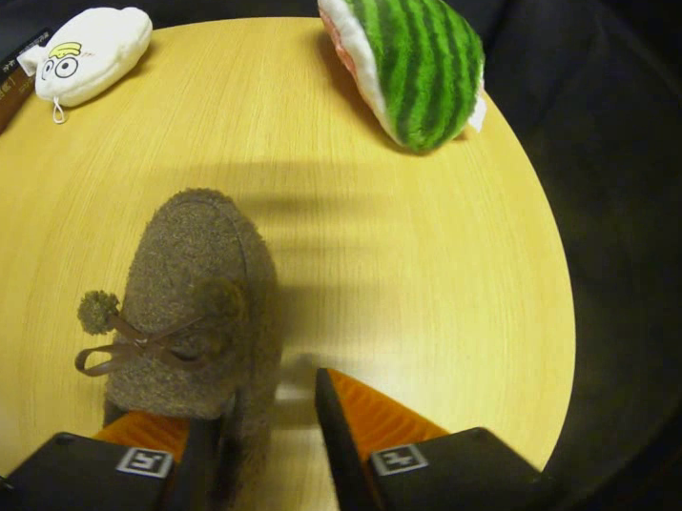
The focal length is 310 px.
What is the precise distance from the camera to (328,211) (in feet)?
0.713

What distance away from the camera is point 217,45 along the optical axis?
0.319 m

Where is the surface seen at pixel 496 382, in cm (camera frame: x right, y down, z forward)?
(11.2, 9.7, 17.9)

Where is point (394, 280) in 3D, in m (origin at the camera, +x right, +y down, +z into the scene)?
(0.035, 0.019, 0.201)

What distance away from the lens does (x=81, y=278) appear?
0.172 meters

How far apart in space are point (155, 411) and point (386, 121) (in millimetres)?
267

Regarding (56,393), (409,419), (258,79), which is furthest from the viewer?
(258,79)

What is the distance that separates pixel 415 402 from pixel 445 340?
48mm

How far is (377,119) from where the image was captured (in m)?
0.266

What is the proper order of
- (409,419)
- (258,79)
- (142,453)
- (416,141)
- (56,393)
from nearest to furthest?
(142,453), (409,419), (56,393), (416,141), (258,79)

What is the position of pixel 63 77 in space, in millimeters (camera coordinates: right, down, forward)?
(-295, -239, 186)

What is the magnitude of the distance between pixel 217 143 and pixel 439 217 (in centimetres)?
19.3

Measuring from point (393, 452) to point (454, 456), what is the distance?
0.71 inches

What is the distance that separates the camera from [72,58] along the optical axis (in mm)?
178

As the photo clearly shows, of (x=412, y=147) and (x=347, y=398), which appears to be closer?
(x=347, y=398)

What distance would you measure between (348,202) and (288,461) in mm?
201

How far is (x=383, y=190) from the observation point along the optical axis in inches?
9.08

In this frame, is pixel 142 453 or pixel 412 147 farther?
pixel 412 147

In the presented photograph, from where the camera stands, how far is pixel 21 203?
188 mm

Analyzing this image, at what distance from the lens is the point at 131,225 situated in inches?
7.68

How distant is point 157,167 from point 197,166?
0.124ft

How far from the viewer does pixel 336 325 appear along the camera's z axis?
0.185 meters
